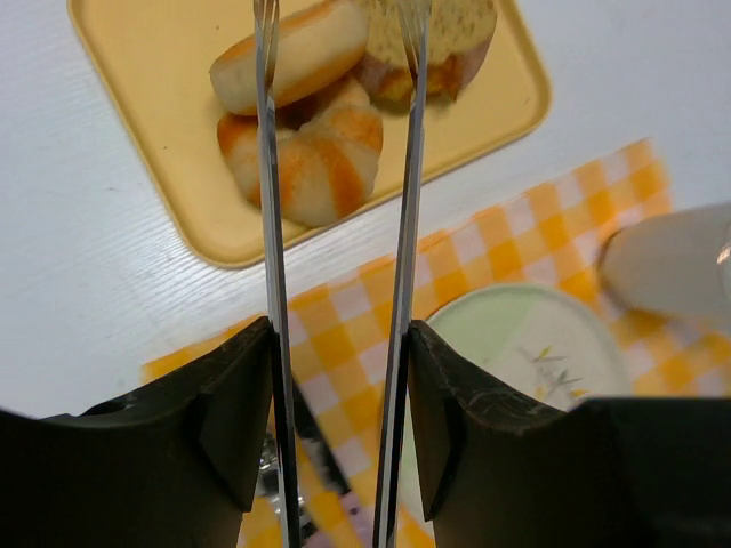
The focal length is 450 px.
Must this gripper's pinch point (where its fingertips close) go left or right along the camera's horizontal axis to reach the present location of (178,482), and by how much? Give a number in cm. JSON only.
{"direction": "left", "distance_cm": 2.3}

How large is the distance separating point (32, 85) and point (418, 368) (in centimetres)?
32.4

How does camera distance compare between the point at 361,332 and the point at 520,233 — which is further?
the point at 520,233

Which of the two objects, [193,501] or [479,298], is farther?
[479,298]

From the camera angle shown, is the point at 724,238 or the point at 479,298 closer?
the point at 724,238

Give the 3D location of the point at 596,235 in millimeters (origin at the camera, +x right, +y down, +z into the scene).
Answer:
(199, -35, 370)

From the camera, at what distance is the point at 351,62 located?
0.26m

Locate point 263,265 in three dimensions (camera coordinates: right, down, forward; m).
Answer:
(-0.066, -0.009, 0.318)

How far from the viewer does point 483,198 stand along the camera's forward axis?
1.163 ft

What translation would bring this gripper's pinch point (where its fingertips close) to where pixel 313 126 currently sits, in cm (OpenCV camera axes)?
(-2.2, -11.4, 13.6)

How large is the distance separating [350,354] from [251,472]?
8.31 inches

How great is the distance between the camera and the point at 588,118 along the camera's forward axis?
1.235 ft

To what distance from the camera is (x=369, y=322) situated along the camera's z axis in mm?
327

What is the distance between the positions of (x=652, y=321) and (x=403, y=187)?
0.24m

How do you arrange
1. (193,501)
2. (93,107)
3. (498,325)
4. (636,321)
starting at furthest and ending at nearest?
(636,321) → (498,325) → (93,107) → (193,501)

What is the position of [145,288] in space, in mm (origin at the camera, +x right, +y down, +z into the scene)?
(-143, 7, 302)

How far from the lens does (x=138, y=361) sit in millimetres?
300

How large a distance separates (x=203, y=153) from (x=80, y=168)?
0.08 m

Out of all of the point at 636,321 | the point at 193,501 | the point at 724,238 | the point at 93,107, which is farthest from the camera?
the point at 636,321

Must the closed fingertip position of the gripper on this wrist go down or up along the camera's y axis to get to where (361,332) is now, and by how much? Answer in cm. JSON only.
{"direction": "down", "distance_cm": 2.3}

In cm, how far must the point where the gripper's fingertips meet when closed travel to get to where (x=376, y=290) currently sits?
17.5

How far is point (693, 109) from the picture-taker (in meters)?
0.40

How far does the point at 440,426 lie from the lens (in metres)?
0.09

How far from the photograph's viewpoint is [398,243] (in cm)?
33.4

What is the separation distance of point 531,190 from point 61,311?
0.35 metres

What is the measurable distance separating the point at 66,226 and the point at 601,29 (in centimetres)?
44.9

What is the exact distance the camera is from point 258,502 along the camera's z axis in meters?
0.31
